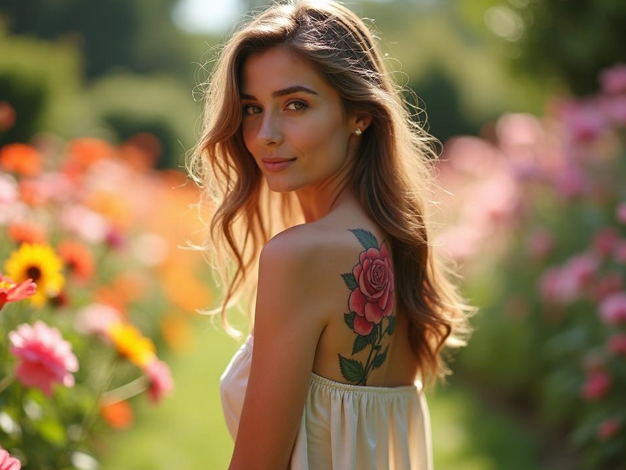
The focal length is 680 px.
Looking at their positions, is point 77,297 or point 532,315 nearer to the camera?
point 77,297

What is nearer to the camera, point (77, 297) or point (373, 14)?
point (77, 297)

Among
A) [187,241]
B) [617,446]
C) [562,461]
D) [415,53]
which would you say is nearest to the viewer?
[187,241]

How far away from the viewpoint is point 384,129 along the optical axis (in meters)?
1.89

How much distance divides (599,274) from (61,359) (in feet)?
9.66

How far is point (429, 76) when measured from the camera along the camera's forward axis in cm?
1569

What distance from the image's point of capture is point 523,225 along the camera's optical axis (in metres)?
5.18

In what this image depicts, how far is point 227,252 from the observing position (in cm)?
221

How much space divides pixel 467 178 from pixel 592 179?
370 centimetres

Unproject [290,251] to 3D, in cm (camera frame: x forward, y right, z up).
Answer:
(148, -5, -4)

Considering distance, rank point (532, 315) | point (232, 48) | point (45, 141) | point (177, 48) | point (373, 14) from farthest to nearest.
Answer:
point (373, 14) > point (177, 48) > point (45, 141) > point (532, 315) > point (232, 48)

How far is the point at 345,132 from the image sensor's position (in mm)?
1828

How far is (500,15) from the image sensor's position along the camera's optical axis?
7120 mm

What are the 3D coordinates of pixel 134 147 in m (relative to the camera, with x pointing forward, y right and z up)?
(12.38, -3.23, 1.59)

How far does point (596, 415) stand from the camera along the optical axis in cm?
333

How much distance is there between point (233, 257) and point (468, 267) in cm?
429

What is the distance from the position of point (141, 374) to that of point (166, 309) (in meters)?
1.36

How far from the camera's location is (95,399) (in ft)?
7.87

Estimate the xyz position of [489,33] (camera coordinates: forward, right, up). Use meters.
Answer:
(7.36, 1.90, 2.17)

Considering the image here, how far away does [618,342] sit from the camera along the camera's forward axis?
3013 mm

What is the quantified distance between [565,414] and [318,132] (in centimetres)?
310

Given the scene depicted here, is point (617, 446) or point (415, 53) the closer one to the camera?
point (617, 446)

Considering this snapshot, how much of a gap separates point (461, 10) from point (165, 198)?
3.82 meters
